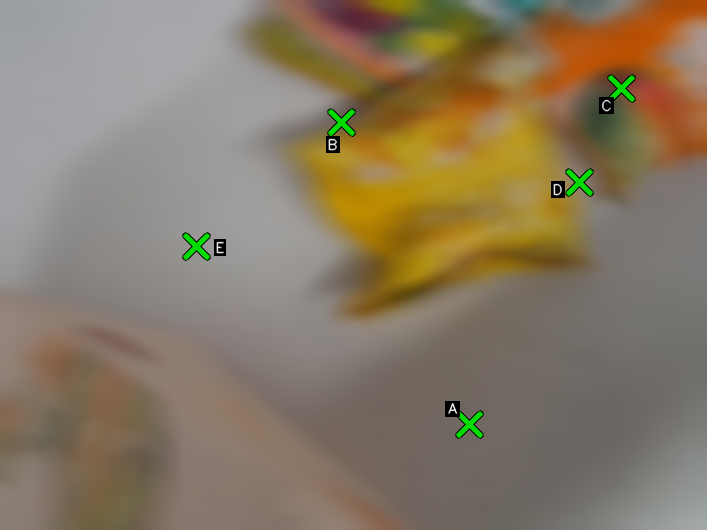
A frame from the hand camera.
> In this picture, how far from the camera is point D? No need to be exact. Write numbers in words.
three hundred sixty-six millimetres
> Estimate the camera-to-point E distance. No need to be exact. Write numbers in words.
three hundred sixty-six millimetres
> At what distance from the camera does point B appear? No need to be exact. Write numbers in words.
three hundred eighty-one millimetres
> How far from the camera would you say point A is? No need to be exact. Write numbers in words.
three hundred forty millimetres
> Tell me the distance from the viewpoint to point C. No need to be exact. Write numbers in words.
three hundred thirty-three millimetres
